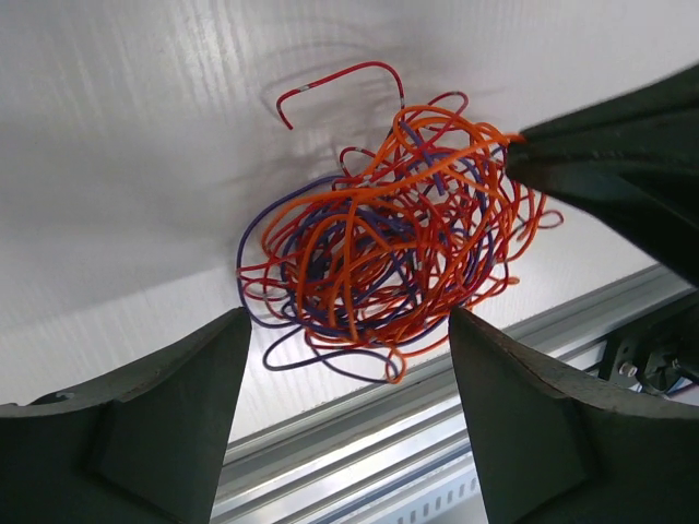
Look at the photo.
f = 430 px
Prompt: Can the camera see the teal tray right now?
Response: no

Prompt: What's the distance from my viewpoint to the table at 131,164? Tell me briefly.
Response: Somewhere near 5.6 in.

